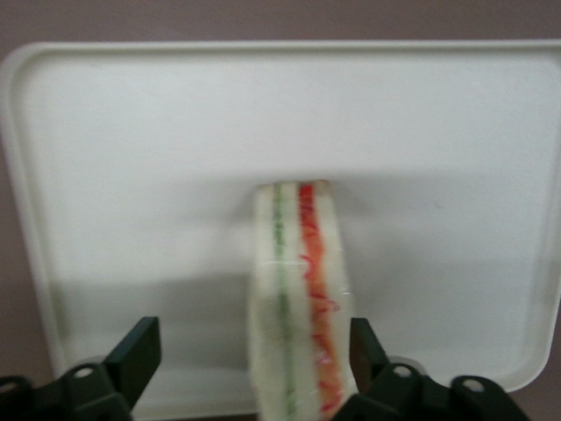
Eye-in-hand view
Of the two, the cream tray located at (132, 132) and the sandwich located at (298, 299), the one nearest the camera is the sandwich.
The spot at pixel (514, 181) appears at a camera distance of 24.5 centimetres.
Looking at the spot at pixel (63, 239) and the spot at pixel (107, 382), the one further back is the spot at pixel (63, 239).
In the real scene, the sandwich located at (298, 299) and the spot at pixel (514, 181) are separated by 18.7 centimetres, point to point.
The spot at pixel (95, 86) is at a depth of 21.0 centimetres.
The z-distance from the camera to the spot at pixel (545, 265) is 26.4 centimetres.
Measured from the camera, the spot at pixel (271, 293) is 18.0 centimetres away.
